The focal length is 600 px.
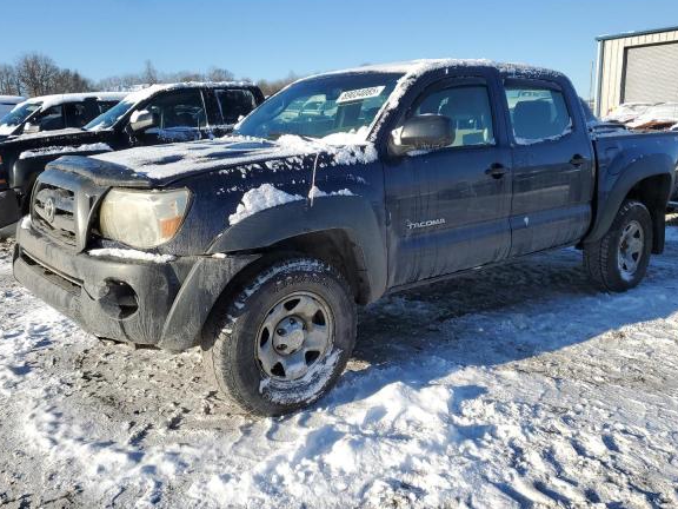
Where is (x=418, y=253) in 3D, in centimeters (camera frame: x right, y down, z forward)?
(47, 0, 355)

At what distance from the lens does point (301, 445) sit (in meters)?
2.74

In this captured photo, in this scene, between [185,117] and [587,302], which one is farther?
[185,117]

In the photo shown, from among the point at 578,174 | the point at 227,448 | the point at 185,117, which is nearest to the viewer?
the point at 227,448

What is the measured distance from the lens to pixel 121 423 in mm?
3058

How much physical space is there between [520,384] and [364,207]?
1342mm

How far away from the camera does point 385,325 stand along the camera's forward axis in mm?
4402

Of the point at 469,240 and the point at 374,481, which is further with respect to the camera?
the point at 469,240

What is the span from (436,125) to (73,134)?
5249 millimetres

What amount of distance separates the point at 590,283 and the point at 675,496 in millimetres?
3163

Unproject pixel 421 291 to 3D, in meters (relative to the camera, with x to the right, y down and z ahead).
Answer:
(0.72, 0.32, 5.23)

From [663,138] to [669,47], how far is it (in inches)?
897

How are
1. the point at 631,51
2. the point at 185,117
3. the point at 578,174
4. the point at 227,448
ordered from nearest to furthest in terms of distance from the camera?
the point at 227,448 < the point at 578,174 < the point at 185,117 < the point at 631,51

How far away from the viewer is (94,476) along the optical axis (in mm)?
2596

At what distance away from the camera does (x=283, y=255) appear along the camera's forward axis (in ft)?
9.94

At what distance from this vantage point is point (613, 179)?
4777mm

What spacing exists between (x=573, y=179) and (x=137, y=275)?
10.7 ft

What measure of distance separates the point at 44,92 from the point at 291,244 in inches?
2277

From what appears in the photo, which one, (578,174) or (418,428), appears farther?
(578,174)

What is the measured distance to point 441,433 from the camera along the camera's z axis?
2.84m

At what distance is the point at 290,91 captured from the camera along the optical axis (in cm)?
447

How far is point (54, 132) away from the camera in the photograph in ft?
23.9

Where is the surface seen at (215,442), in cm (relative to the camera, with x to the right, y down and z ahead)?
(-58, 88, 286)
